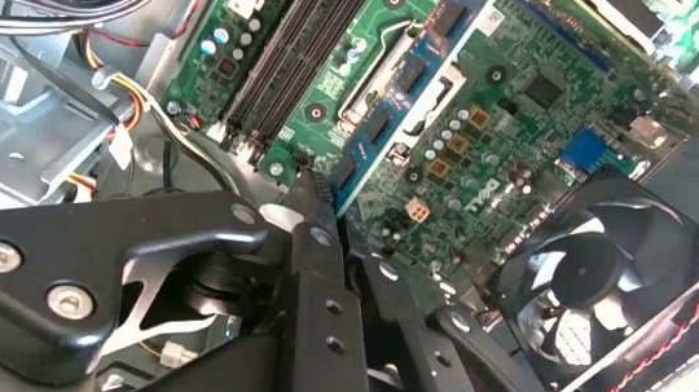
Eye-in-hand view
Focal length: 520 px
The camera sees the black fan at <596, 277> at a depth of 23.7 cm.
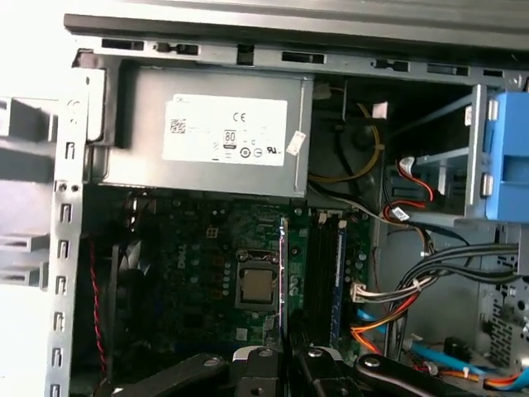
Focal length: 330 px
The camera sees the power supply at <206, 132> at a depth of 21.2 cm.
